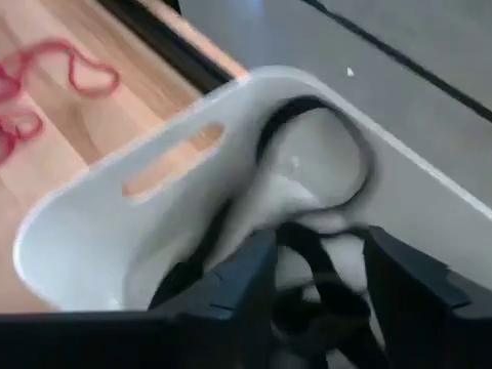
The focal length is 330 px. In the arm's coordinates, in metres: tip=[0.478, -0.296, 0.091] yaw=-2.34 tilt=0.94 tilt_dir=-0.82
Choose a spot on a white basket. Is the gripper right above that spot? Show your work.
White basket: at (99, 242)
Going straight down, the gripper lands at: (304, 296)
Offset right in the picture ≈ -0.090 m
Offset up in the picture ≈ 0.013 m
Picture right, in the arm's axes = (cos(yaw), sin(yaw)) = (cos(-2.34), sin(-2.34)) = (-0.696, -0.718)
Picture up, in the arm's axes = (-sin(yaw), cos(yaw)) = (0.718, -0.696)
Move = offset right · picture right + offset up · picture up = -0.090 · (-0.696, -0.718) + 0.013 · (0.718, -0.696) = (0.072, 0.056) m
Target = tip + move = (0.478, -0.296) + (0.072, 0.056) = (0.550, -0.240) m
Length of the move = √(0.072² + 0.056²) = 0.091 m
Lined up (within 0.02 m)? 0.091 ≥ 0.02, so no
